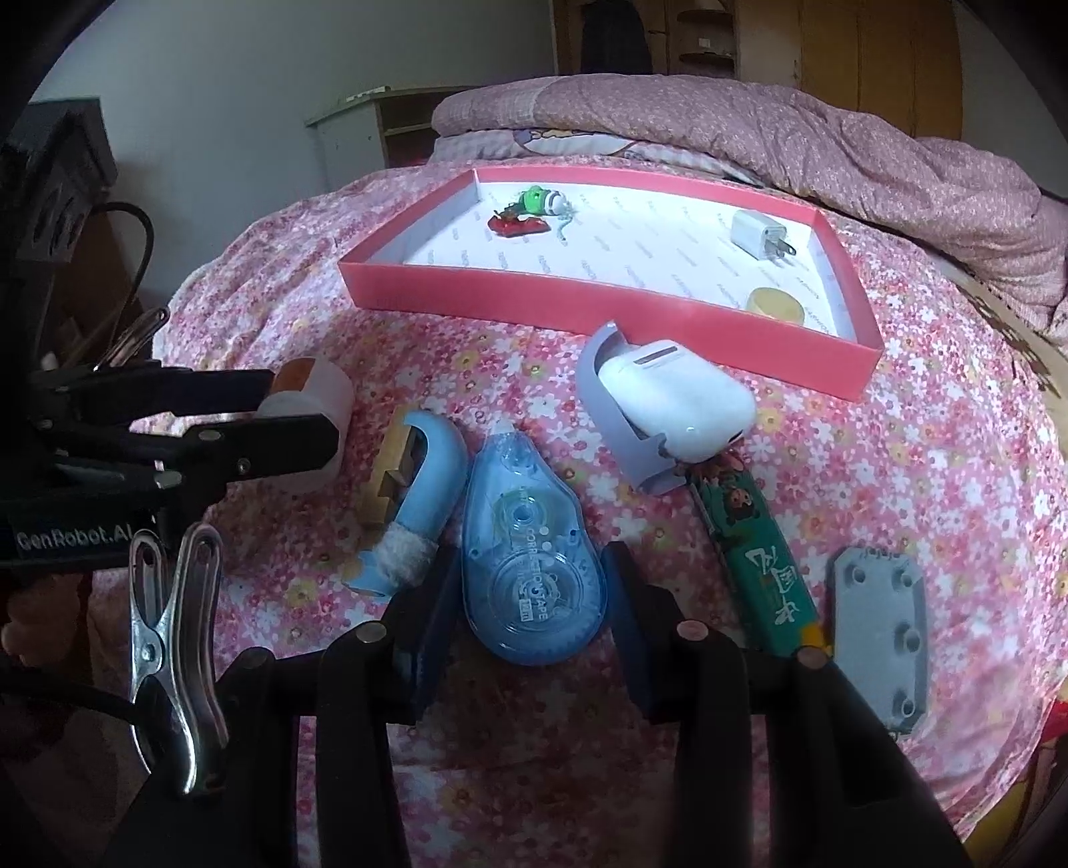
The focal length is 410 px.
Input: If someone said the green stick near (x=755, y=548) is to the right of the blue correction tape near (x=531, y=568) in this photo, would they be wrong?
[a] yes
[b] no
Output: b
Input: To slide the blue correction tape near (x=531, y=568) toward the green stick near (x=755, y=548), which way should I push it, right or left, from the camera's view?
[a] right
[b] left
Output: a
